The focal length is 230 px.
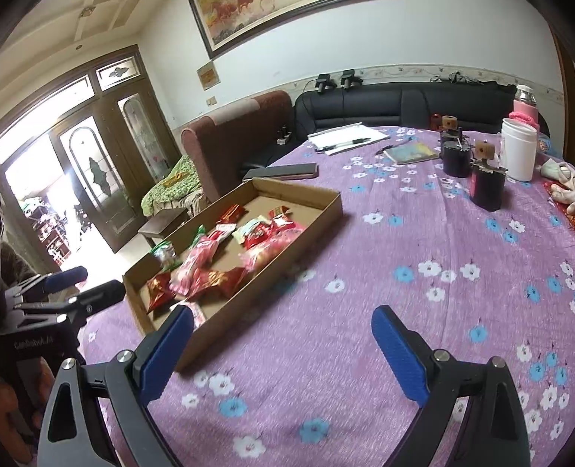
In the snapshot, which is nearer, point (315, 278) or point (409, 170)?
point (315, 278)

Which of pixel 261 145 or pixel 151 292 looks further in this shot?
pixel 261 145

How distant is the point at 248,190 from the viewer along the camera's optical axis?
1.434 ft

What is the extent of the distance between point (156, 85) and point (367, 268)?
146.56 inches

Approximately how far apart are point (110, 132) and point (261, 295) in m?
3.25

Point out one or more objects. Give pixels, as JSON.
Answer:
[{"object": "white canister", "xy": [517, 152]}, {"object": "tray", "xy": [314, 218]}]

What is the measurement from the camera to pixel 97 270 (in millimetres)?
2199

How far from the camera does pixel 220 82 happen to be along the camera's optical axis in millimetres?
1981

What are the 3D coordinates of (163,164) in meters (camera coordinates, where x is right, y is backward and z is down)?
(-1.801, -2.891, -1.031)

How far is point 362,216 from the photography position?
311 millimetres

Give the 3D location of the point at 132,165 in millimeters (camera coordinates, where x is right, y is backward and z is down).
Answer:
(-2089, -2484, -947)

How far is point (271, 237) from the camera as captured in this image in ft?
0.98

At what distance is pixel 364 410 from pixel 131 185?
130.98 inches

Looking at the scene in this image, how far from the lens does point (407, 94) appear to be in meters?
1.07

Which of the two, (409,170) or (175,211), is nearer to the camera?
(409,170)

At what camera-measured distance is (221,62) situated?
5.870 feet

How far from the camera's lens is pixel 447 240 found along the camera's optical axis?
22.8cm

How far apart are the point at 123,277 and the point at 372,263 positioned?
357mm
